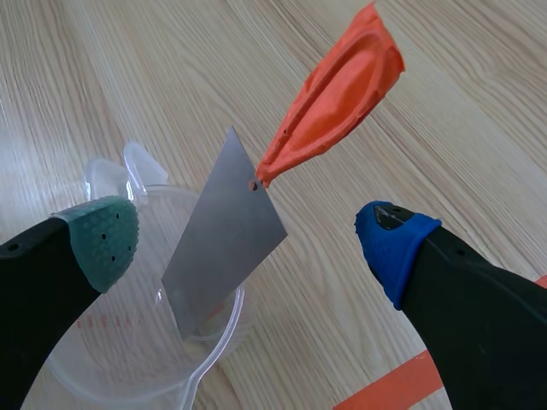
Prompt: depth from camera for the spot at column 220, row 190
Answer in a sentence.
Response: The depth is 13.5 centimeters.

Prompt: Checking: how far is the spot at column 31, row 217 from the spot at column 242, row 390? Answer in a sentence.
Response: It comes to 21.9 centimeters.

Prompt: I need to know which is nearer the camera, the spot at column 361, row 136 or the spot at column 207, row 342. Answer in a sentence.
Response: Pretty sure it's the spot at column 207, row 342.

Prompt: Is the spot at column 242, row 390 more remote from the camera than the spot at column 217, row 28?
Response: No.

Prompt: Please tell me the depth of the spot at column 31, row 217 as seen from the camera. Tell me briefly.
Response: Around 27.2 centimeters.

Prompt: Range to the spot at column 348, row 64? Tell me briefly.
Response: Around 7.6 centimeters.

